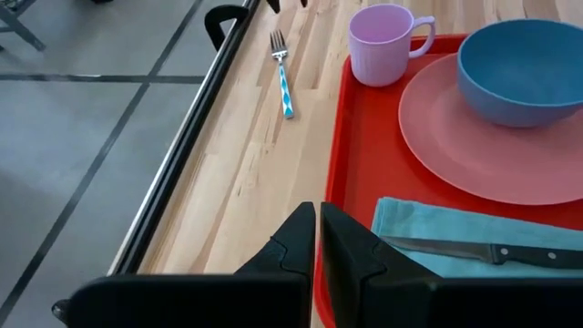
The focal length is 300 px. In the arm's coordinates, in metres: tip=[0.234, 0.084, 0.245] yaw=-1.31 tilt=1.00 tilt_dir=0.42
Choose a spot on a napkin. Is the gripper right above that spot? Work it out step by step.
Napkin: pixel (405, 219)
Where the gripper would land: (362, 321)
Gap right in the picture ~ 0.064 m
Gap up in the picture ~ 0.103 m
Picture right, in the arm's axes = (cos(yaw), sin(yaw)) = (cos(-1.31), sin(-1.31)) = (0.258, -0.966)
Picture up, in the arm's axes = (-sin(yaw), cos(yaw)) = (0.966, 0.258)
Move = gap right * picture right + gap up * picture up = 0.064 * (0.258, -0.966) + 0.103 * (0.966, 0.258) = (0.116, -0.035) m
Goal = tip + move = (0.234, 0.084) + (0.116, -0.035) = (0.350, 0.049) m
Length of the move = sqrt(0.116**2 + (-0.035)**2) = 0.121 m
Lined up (within 0.02 m)? 0.121 >= 0.02, so no
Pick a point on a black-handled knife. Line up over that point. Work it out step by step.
Black-handled knife: pixel (495, 253)
Where the gripper would land: (362, 321)
Gap right in the picture ~ 0.143 m
Gap up in the picture ~ 0.055 m
Picture right, in the arm's axes = (cos(yaw), sin(yaw)) = (cos(-1.31), sin(-1.31)) = (0.258, -0.966)
Picture up, in the arm's axes = (-sin(yaw), cos(yaw)) = (0.966, 0.258)
Move = gap right * picture right + gap up * picture up = 0.143 * (0.258, -0.966) + 0.055 * (0.966, 0.258) = (0.090, -0.124) m
Goal = tip + move = (0.234, 0.084) + (0.090, -0.124) = (0.324, -0.040) m
Length of the move = sqrt(0.090**2 + (-0.124)**2) = 0.153 m
Lined up to begin with (within 0.02 m)? 0.153 >= 0.02, so no
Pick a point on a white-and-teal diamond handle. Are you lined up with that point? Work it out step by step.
White-and-teal diamond handle: pixel (286, 98)
Where the gripper would land: (362, 321)
Gap right in the picture ~ -0.077 m
Gap up in the picture ~ 0.324 m
Picture right, in the arm's axes = (cos(yaw), sin(yaw)) = (cos(-1.31), sin(-1.31)) = (0.258, -0.966)
Picture up, in the arm's axes = (-sin(yaw), cos(yaw)) = (0.966, 0.258)
Move = gap right * picture right + gap up * picture up = -0.077 * (0.258, -0.966) + 0.324 * (0.966, 0.258) = (0.293, 0.158) m
Goal = tip + move = (0.234, 0.084) + (0.293, 0.158) = (0.527, 0.242) m
Length of the move = sqrt(0.293**2 + 0.158**2) = 0.333 m
Lined up (within 0.02 m)? 0.333 >= 0.02, so no
